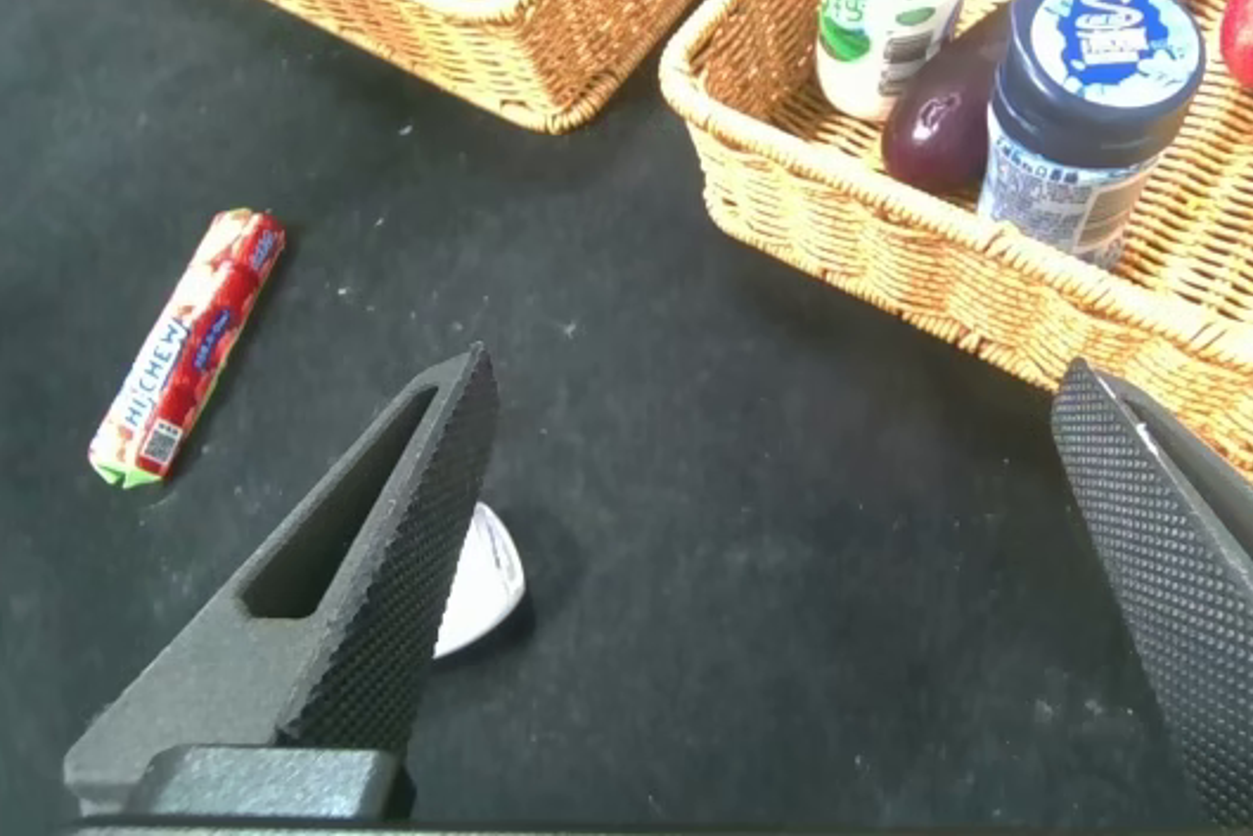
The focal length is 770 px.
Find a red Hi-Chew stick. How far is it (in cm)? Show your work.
Position in the image: (188, 342)
Opposite edges: (116, 483), (262, 212)
Apparent span = √((262 - 116)² + (483 - 212)²) = 308 px
Real span ≈ 13.3 cm
Depth = focal length · real span / apparent span = 770 · 13.3 / 308 = 33.2 cm
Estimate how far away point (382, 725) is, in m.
0.09
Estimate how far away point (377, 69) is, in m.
0.41
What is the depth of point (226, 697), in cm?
7.0
